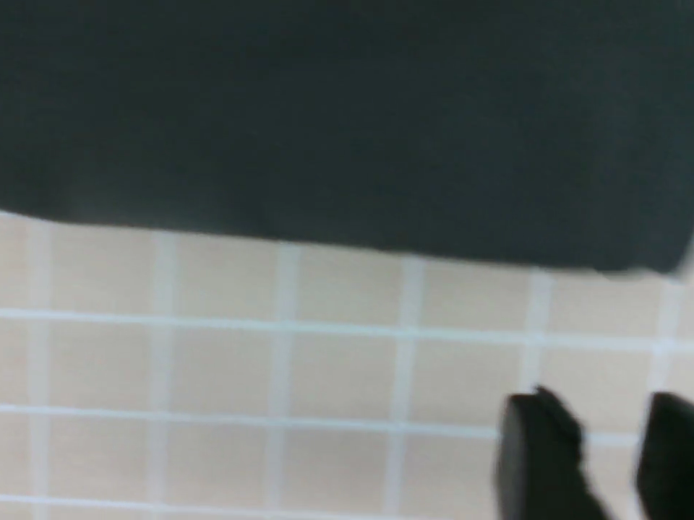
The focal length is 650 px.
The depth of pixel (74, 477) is 25.9 centimeters.
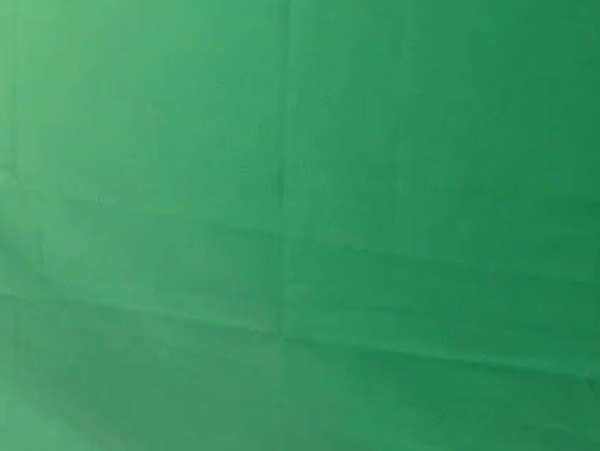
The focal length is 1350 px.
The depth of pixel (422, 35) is 65.4 centimeters.
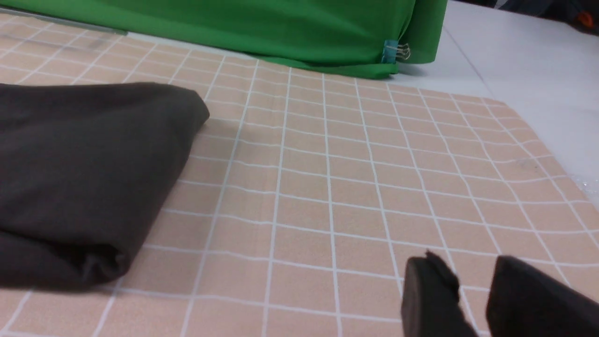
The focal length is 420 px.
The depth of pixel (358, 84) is 59.6 centimeters.
